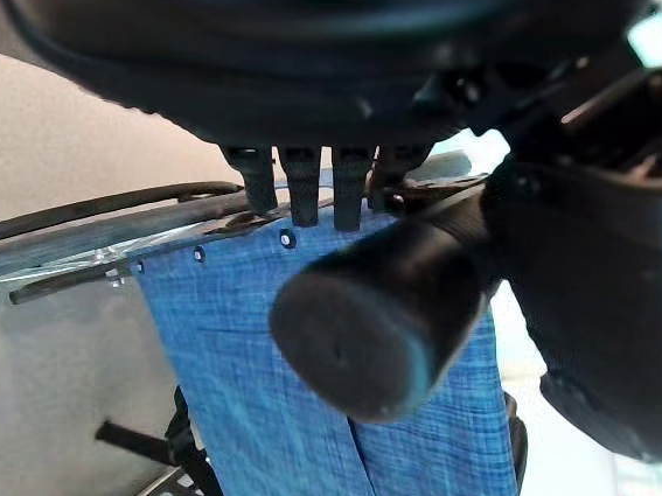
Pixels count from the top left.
**Question:** depth from camera for the spot at x=286, y=348
Answer in millimetres. Just the number.
**Answer:** 70

**Question:** Can you tell how much farther the camera is from the spot at x=35, y=257 than from the spot at x=493, y=57? Answer in millimetres. Just the number.
**Answer:** 182

**Question:** Given 30 mm, is the spot at x=370, y=269 nearer the camera than that? (yes/no)
**Answer:** no

**Question:** Judging from the image, how far is the spot at x=286, y=348 from the spot at x=493, y=57? Answer in millimetres. Just the number.
**Answer:** 60

**Question:** Which one is farther, camera-wise: the spot at x=208, y=201 or the spot at x=281, y=343?
**Answer:** spot at x=208, y=201

**Question:** Has the spot at x=48, y=167 got more than 300 mm of space between it and the camera? (yes/no)
**Answer:** yes

